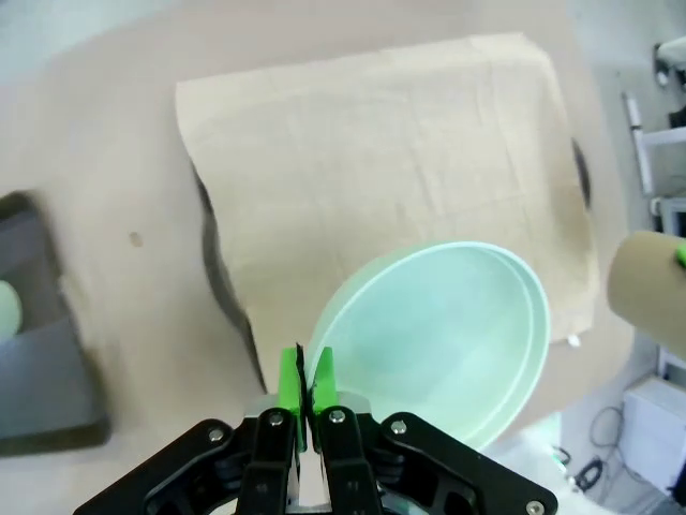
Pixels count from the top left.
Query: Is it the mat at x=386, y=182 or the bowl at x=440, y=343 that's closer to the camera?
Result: The nearer one is the bowl.
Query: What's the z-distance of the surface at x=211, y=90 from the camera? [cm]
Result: 34.4 cm from the camera.
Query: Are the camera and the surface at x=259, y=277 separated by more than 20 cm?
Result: yes
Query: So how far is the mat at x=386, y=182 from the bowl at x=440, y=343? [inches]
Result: I get 9.2 in.
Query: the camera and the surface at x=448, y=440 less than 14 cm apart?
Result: yes
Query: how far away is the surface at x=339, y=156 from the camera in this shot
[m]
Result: Looks like 0.360 m.
